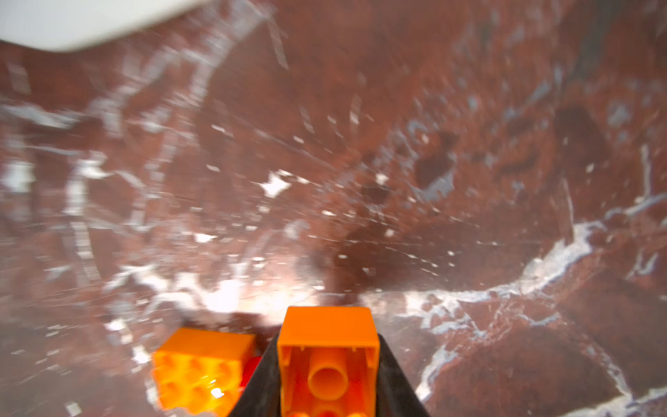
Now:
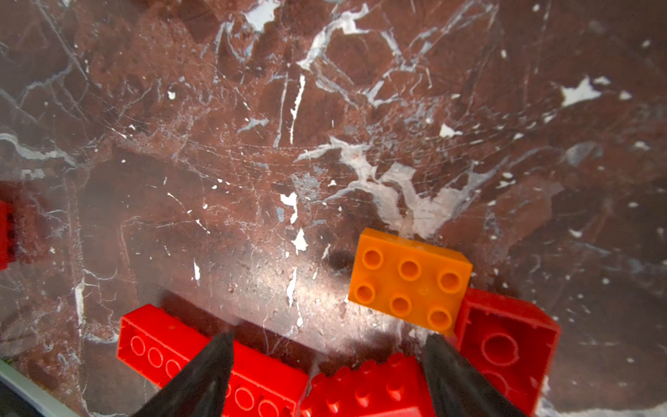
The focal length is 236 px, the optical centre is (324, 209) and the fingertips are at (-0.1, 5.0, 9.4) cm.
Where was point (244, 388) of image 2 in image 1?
out of view
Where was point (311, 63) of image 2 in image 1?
[81, 209]
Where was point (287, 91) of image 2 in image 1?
[70, 237]
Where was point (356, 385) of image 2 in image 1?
out of view
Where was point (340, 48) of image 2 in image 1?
[97, 191]
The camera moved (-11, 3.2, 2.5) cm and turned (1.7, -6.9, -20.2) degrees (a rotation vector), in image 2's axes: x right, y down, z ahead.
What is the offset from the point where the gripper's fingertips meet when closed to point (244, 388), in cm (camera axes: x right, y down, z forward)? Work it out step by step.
Same point in image 1: out of view, so can't triangulate
Estimated depth ≈ 13.6 cm
Right of the camera ≈ -4.6 cm
Down from the camera ≈ 9.6 cm
Offset = (right, down, depth) − fingertips = (-4.6, 9.6, 13.6) − (-0.1, 5.0, 9.4) = (-4.5, 4.6, 4.2) cm
Would the fingertips close on that exact spot? no
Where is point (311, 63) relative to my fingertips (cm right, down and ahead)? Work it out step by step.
Same point in image 1: (81, 209)
Lens distortion: small
Without the rotation = (81, 209) rotated by (-1.7, 6.9, 20.2) degrees = (145, 145)
Parallax in x = 145 − 311 = -166 px
Pixels from centre = 145 − 324 = -179 px
Depth = (focal length × move right − pixels from centre × move ahead) ÷ parallax = (236 × (-11) − (-179) × 2.5) ÷ (-166) = (-2596 − (-447.5)) ÷ (-166) = -2148.5 ÷ (-166) = 12.9 cm
Right of the camera ≈ -0.7 cm
Down from the camera ≈ -7.5 cm
Offset = (right, down, depth) − fingertips = (-0.7, -7.5, 12.9) − (-0.1, 5.0, 9.4) = (-0.6, -12.5, 3.5) cm
Would the fingertips close on that exact spot? no
